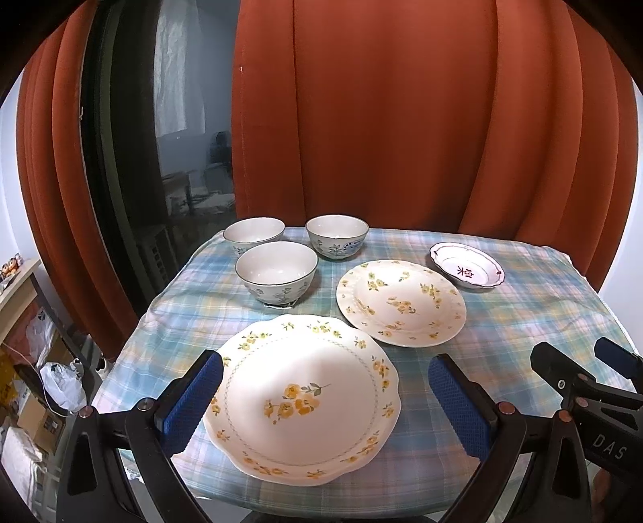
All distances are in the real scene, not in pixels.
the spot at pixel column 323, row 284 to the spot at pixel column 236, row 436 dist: 295 mm
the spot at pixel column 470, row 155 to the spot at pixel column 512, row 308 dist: 389 mm
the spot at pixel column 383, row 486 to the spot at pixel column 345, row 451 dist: 57 mm
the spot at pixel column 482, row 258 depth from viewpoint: 486 mm
